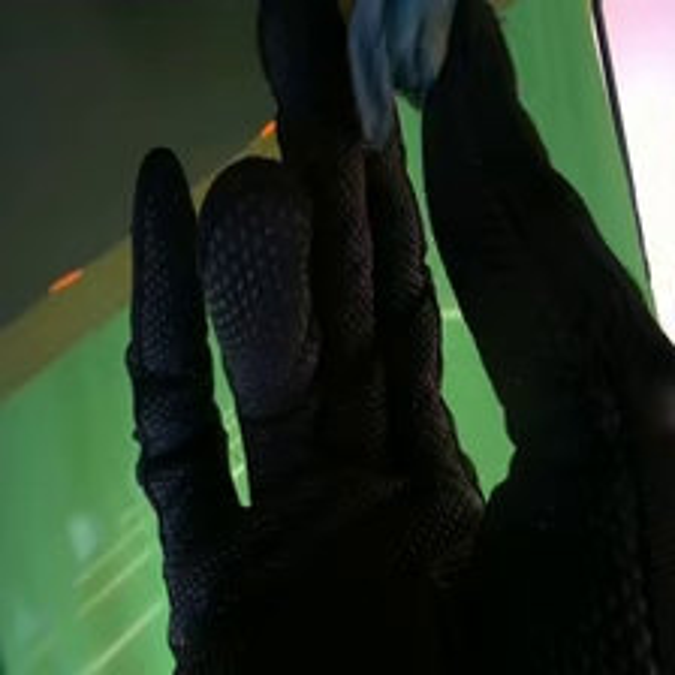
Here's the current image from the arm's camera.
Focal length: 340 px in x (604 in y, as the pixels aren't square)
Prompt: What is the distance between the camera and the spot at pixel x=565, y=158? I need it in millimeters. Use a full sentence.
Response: Looking through the camera, the spot at pixel x=565, y=158 is about 772 mm away.

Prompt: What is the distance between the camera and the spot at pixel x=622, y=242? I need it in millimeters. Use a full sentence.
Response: Looking through the camera, the spot at pixel x=622, y=242 is about 804 mm away.

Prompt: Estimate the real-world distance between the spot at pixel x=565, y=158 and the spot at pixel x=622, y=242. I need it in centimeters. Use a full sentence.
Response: Measured point to point, the spot at pixel x=565, y=158 and the spot at pixel x=622, y=242 are 19.2 cm apart.

